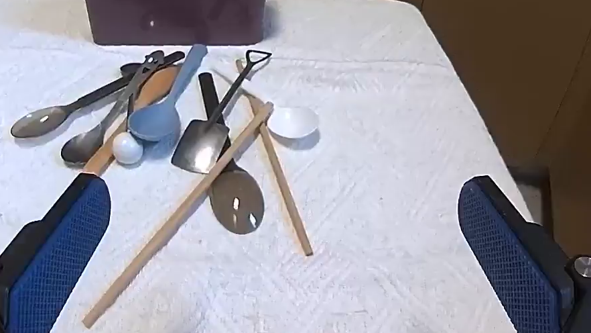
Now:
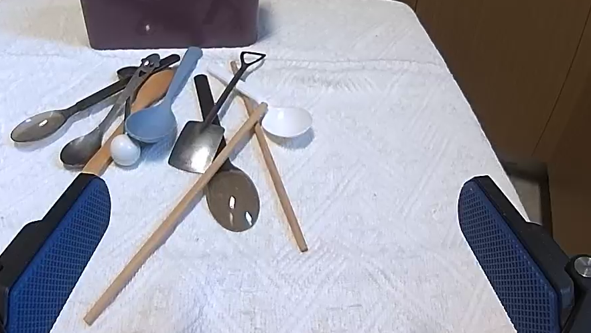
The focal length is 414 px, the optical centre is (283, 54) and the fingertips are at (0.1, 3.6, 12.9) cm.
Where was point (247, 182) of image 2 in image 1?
[252, 184]
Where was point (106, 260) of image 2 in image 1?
[106, 261]
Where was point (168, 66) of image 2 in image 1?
[172, 64]
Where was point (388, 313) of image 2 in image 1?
[393, 320]
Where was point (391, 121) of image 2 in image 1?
[398, 123]
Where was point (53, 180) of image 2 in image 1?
[53, 178]
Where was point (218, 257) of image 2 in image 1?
[221, 260]
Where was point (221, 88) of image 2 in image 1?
[226, 87]
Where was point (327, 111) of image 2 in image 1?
[334, 112]
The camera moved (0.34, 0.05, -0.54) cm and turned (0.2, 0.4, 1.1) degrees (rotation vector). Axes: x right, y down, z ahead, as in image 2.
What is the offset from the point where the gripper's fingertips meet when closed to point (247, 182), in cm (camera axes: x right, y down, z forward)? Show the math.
Same point in image 1: (252, 184)
Lens distortion: small
Without the rotation = (252, 184) rotated by (-0.2, -0.4, -1.1) degrees = (252, 186)
Shift in x = 252 - 247 = 5 px, too small to triangulate
Estimated depth ≈ 26.3 cm
Right of the camera ≈ -2.4 cm
Down from the camera ≈ 8.4 cm
From the fingertips = (right, down, depth) - fingertips = (-2.4, 8.4, 26.3) - (0.1, 3.6, 12.9) = (-2.5, 4.8, 13.4) cm
Is that point where the fingertips would close? no
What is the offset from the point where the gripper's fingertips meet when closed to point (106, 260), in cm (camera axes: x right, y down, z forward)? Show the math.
Same point in image 1: (106, 261)
Lens distortion: too large to triangulate
Estimated depth ≈ 20.0 cm
Right of the camera ≈ -10.2 cm
Down from the camera ≈ 11.8 cm
From the fingertips = (right, down, depth) - fingertips = (-10.2, 11.8, 20.0) - (0.1, 3.6, 12.9) = (-10.3, 8.2, 7.1) cm
Is that point where the fingertips would close? no
